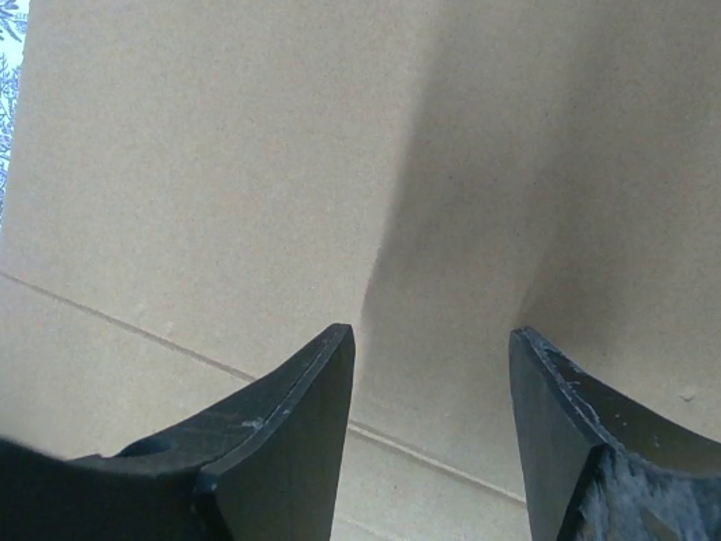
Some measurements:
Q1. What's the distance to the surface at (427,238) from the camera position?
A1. About 16 cm.

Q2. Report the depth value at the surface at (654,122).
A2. About 13 cm.

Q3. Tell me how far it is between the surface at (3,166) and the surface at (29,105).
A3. About 14 cm.

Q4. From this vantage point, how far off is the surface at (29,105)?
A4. About 21 cm.

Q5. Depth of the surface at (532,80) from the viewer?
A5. About 14 cm.

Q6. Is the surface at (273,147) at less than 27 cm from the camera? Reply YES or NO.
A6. YES.

